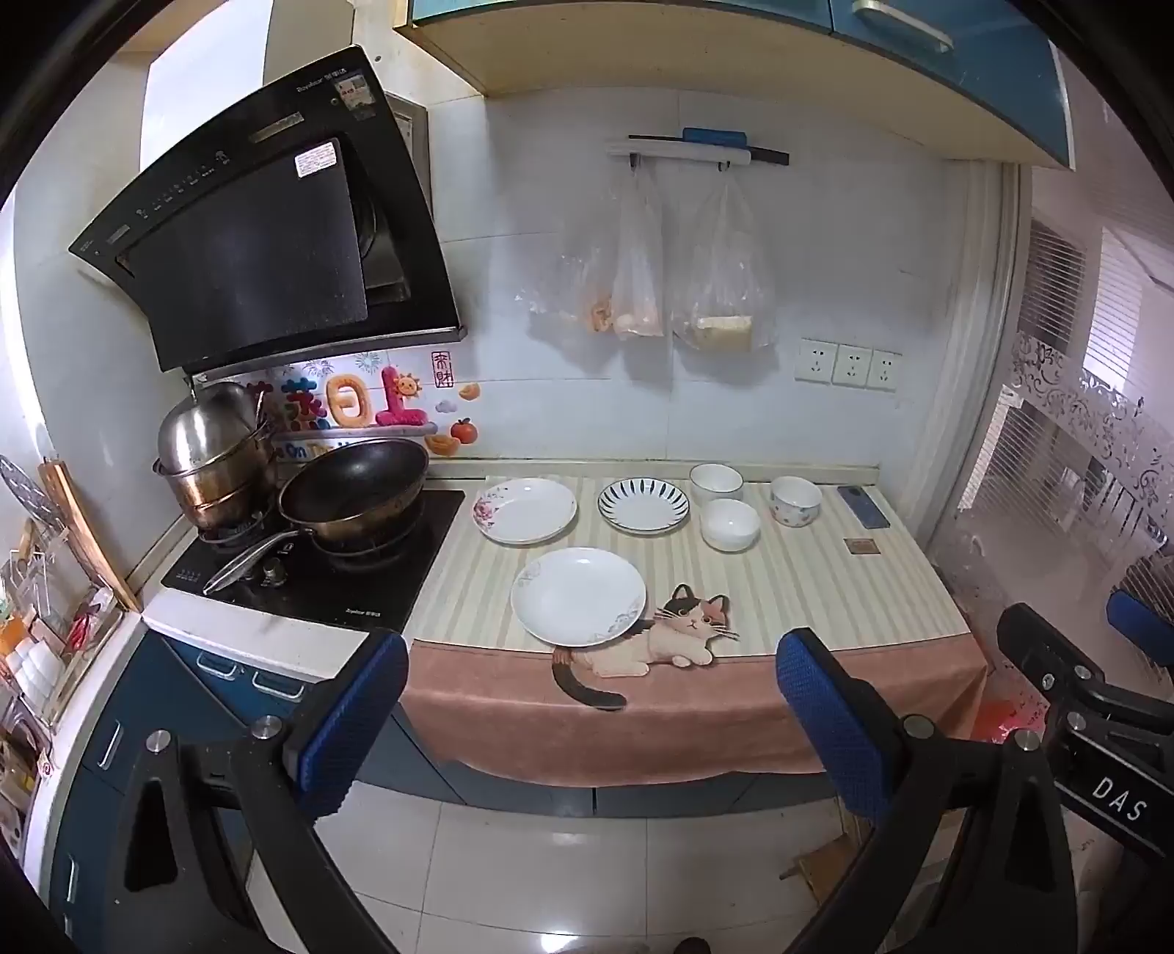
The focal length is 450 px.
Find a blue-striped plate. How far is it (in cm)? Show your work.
Pixel: (644, 503)
Edge pixels: (597, 506), (690, 506)
Size in pixels = 690 - 597 = 93 px
Actual size ≈ 18.9 cm
Depth = focal length × actual size / size in pixels = 450 × 18.9 / 93 = 91.5 cm
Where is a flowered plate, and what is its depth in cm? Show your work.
Pixel: (525, 508)
Edge pixels: (473, 517), (578, 506)
Size in pixels = √((578 - 473)² + (517 - 506)²) = 106 px
Actual size ≈ 21.1 cm
Depth = focal length × actual size / size in pixels = 450 × 21.1 / 106 = 89.6 cm
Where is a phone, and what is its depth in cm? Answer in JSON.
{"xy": [863, 506], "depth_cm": 88.0}
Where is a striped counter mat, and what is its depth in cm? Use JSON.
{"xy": [806, 587], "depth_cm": 70.3}
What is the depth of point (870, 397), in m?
0.843
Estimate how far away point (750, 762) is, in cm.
60.4
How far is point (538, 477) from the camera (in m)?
1.002
